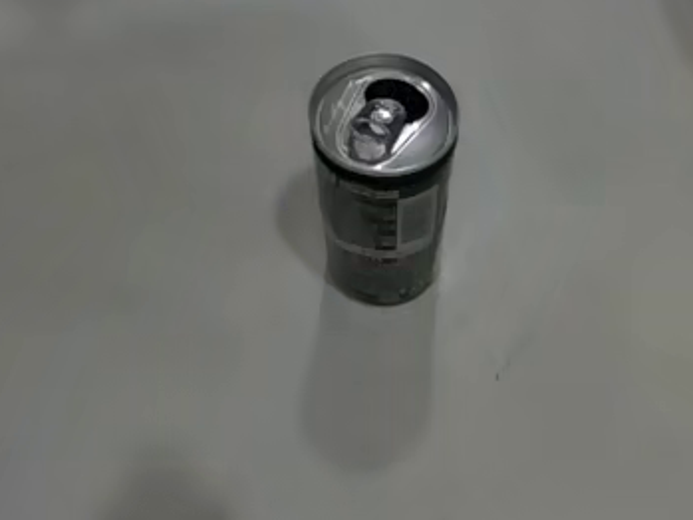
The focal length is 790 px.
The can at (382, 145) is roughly 1.7in across.
